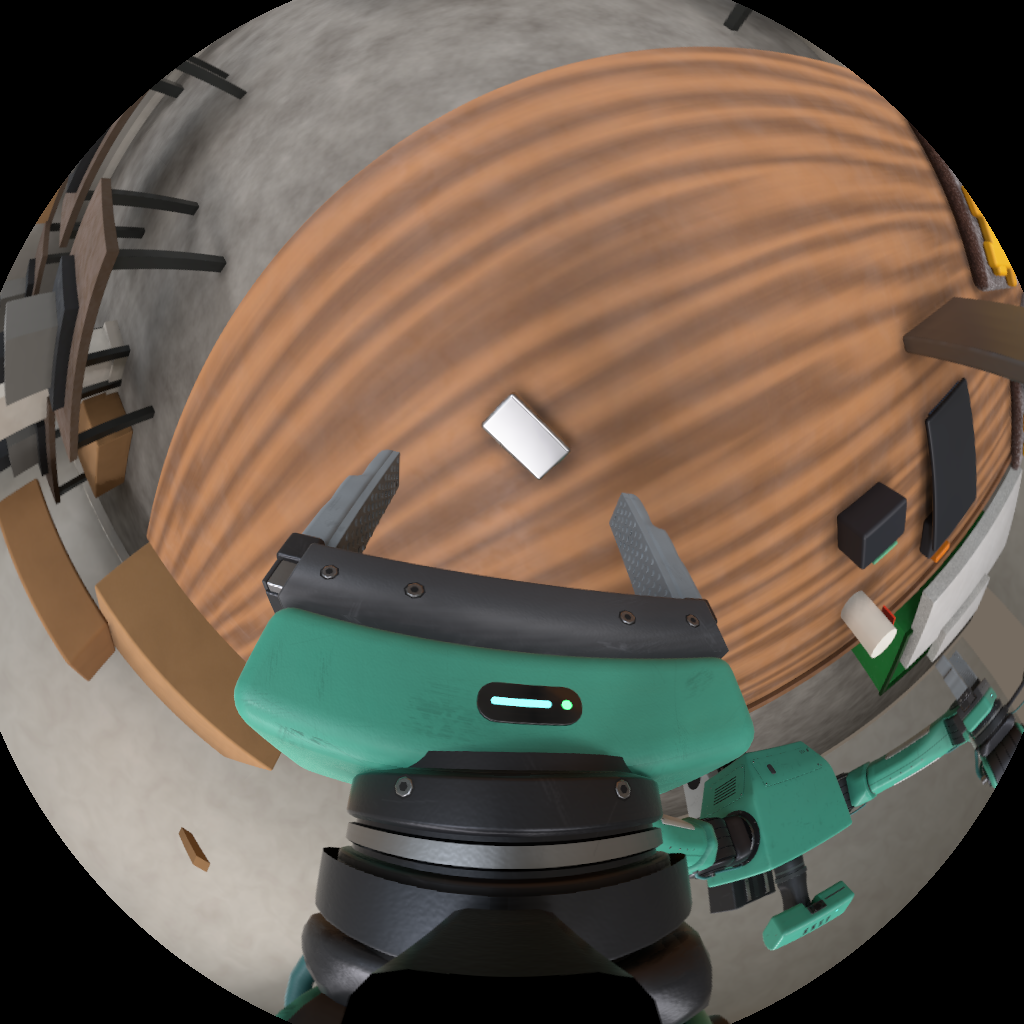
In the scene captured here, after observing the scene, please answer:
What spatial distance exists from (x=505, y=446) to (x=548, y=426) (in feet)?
0.128

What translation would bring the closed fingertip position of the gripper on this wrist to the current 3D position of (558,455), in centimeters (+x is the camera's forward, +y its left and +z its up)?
(10.7, -3.9, 3.5)

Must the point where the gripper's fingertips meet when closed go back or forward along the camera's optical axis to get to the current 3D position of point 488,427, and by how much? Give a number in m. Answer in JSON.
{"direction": "forward", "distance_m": 0.102}

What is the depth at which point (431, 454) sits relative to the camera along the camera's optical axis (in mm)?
299

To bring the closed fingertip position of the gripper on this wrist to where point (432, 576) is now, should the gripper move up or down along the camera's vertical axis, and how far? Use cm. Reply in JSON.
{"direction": "down", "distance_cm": 2.6}

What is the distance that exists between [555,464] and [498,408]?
0.066 metres

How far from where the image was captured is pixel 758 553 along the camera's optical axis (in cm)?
31.4

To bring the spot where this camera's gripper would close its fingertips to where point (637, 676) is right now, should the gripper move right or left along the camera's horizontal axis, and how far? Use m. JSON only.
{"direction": "right", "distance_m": 0.027}

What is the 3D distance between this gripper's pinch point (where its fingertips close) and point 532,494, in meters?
0.145

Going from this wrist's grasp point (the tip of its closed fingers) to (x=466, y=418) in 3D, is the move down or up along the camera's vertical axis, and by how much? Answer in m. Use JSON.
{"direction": "up", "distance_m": 0.070}

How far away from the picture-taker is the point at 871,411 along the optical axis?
8.65 inches

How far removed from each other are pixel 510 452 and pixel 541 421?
0.119 feet

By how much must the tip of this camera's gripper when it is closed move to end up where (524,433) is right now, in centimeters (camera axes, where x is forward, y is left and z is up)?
(10.2, -1.1, 5.2)

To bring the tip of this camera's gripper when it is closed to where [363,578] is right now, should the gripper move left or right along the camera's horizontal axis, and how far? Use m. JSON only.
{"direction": "left", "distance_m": 0.033}

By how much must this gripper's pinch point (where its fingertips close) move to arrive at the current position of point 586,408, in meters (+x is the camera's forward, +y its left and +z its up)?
(0.105, -0.064, 0.076)

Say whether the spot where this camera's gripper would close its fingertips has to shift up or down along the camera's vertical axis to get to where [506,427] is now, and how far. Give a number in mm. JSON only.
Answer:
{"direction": "up", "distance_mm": 57}

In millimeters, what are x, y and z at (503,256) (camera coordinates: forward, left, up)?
(218, 7, 208)

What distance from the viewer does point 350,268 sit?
8.85 inches

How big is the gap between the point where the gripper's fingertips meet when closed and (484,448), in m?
0.138

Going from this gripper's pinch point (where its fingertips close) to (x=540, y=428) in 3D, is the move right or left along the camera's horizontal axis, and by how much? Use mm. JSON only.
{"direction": "right", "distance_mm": 24}
